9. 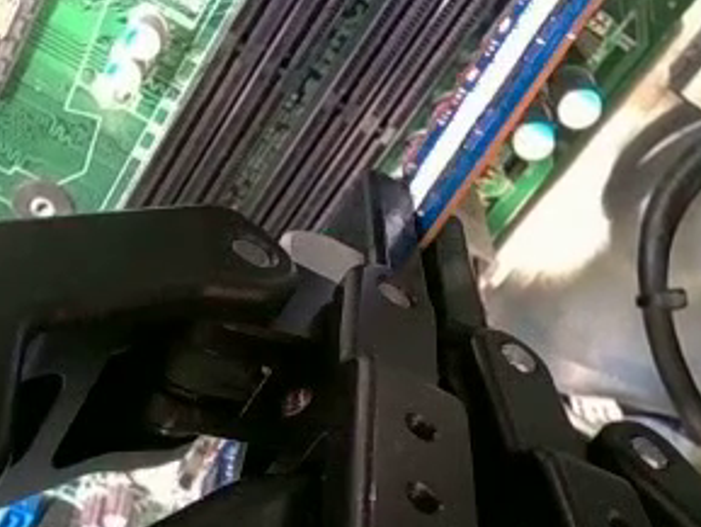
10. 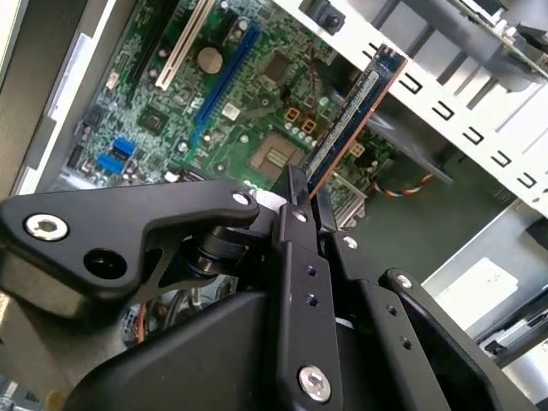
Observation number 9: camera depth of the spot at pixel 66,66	0.17 meters
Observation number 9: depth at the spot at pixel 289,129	0.17 meters
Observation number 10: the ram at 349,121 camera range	0.14 meters
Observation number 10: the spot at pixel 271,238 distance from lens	0.11 meters
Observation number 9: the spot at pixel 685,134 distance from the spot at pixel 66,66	0.12 meters
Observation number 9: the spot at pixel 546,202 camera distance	0.20 meters
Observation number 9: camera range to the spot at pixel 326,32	0.17 meters
